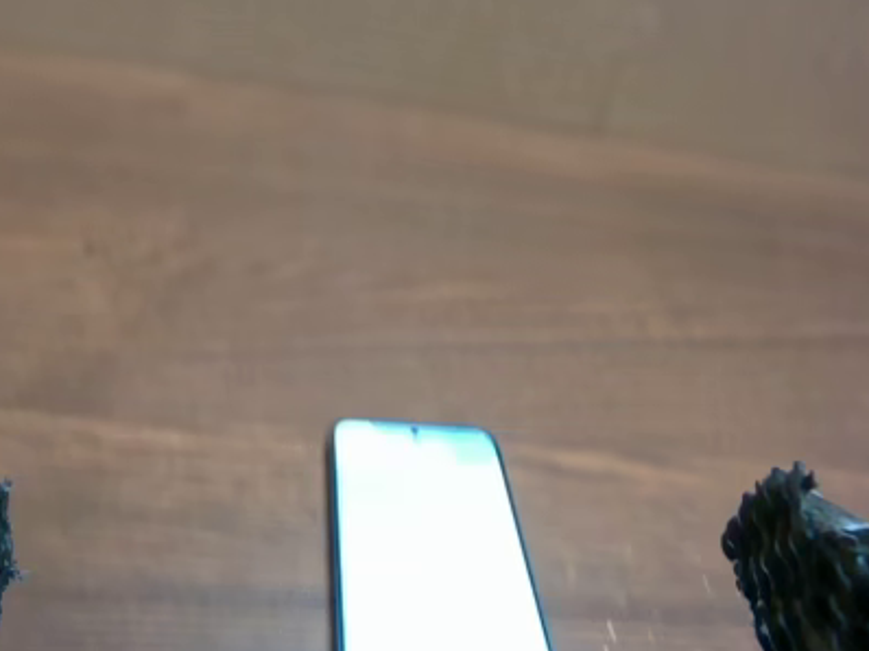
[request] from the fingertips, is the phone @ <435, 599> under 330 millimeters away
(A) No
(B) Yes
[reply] B
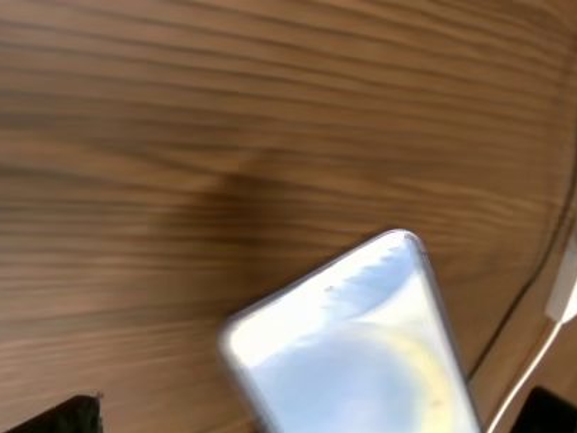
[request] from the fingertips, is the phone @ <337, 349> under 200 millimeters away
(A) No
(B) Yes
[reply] B
